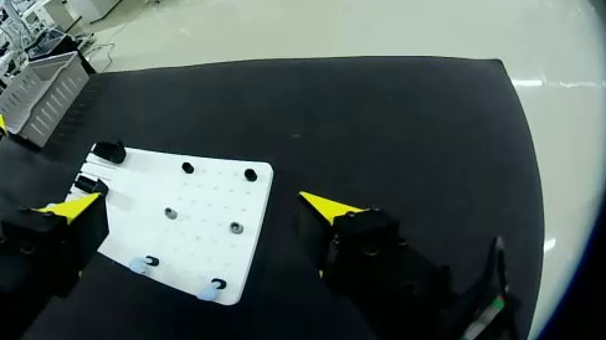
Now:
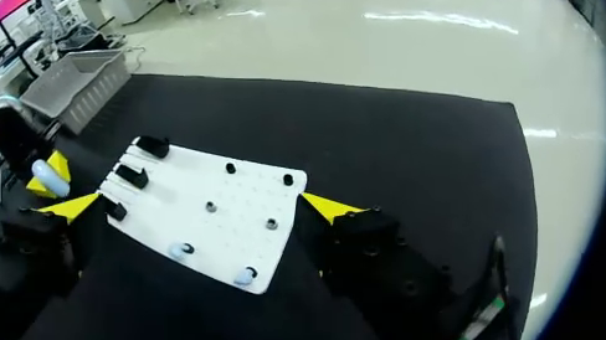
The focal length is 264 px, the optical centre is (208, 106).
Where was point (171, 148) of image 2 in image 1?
[128, 151]
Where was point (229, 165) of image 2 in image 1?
[185, 164]
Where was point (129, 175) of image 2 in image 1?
[87, 186]
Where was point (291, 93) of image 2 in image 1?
[250, 75]
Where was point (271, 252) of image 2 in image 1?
[238, 259]
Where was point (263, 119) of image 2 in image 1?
[222, 108]
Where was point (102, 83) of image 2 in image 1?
[59, 90]
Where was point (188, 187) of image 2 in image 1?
[147, 193]
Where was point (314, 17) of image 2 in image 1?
out of view
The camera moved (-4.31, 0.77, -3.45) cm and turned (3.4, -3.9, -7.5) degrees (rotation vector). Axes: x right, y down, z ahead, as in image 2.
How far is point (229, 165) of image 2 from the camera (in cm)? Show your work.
In image 1: (185, 164)
Lens distortion: small
With the camera's turn undone = (185, 164) rotated by (-3.4, 3.9, 7.5) degrees = (194, 178)
Disparity in x = 194 − 229 = -35 px
Pixels from centre = 194 − 208 = -14 px
Depth = (focal length × move right − pixels from centre × move ahead) / disparity = (264 × (-4.31) − (-14) × (-3.45)) / (-35) = (-1137.84 − 48.3) / (-35) = -1186.14 / (-35) = 33.9 cm
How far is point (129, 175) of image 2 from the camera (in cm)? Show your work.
In image 1: (87, 186)
Lens distortion: too large to triangulate
Estimated depth ≈ 36.6 cm
